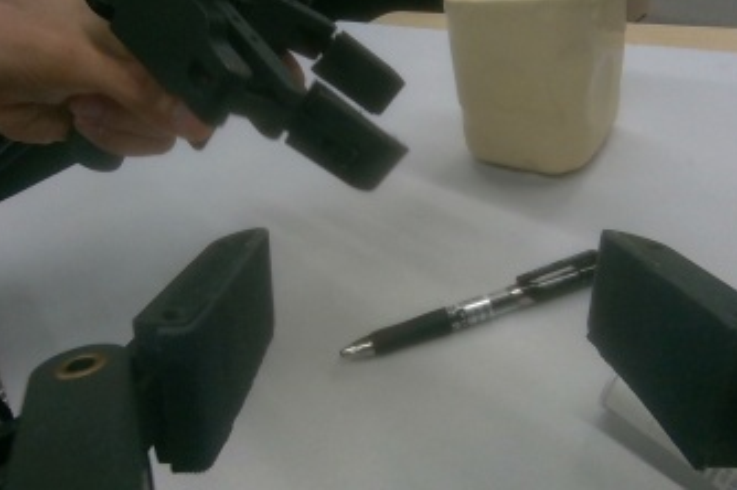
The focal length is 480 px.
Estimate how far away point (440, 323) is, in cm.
22.5
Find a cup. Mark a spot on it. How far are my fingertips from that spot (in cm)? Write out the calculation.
Where the fingertips would meet: at (425, 262), depth: about 11.2 cm
Cup: at (535, 27), depth: about 23.8 cm
Ahead = object depth - fingertip depth = 23.8 - 11.2 = 12.6 cm
Right of the fingertips: about 6.5 cm
Down from the fingertips: about -10.8 cm
Straight-line distance = sqrt(ahead^2 + right^2 + down^2) = sqrt(12.6^2 + 6.5^2 + (-10.8)^2) = 17.8 cm
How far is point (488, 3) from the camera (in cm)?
24.5
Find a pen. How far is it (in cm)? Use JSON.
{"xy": [561, 274], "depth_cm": 22.8}
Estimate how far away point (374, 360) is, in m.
0.228
